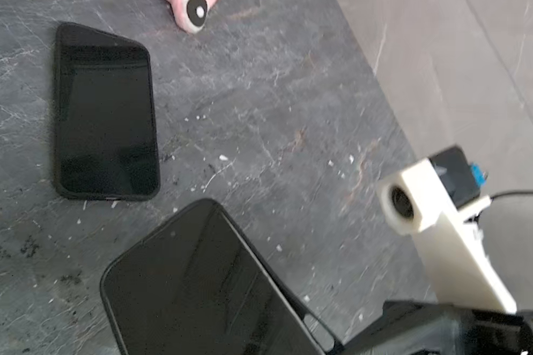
The phone at pixel [105, 131], length end to end?
a) 0.080 meters
b) 0.148 meters
=> b)
